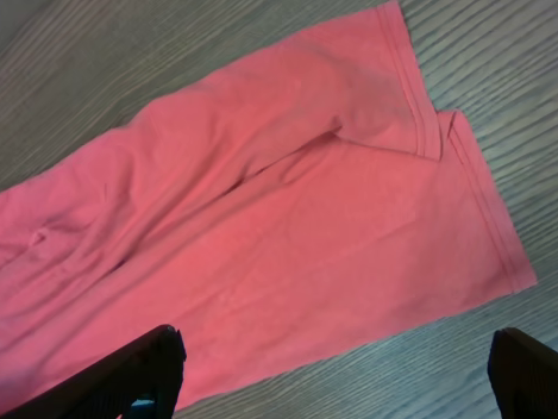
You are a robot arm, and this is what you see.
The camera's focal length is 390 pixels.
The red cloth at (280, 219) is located 25.2 cm from the end effector's fingertips.
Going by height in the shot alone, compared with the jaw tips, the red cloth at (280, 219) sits higher.
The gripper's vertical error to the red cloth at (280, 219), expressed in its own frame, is 8.2 cm down.
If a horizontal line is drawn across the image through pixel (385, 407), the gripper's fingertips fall above it.
